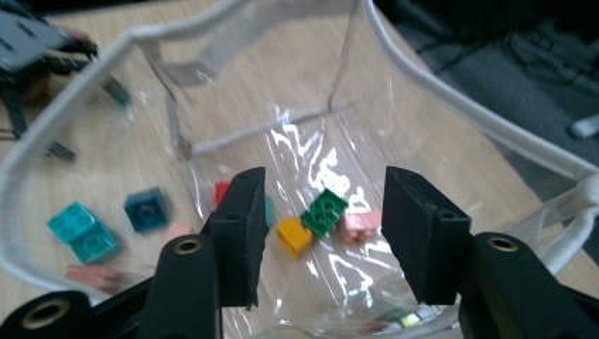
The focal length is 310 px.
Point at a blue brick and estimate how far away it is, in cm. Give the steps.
Pixel: (144, 206)
Endpoints: (140, 192), (150, 227)
Size in pixels = √((150 − 140)² + (227 − 192)²) = 36 px
True size ≈ 3.7 cm
Depth = focal length × true size / size in pixels = 310 × 3.7 / 36 = 31.9 cm
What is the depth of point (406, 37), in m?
1.50
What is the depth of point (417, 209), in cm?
7.8
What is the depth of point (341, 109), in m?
0.41
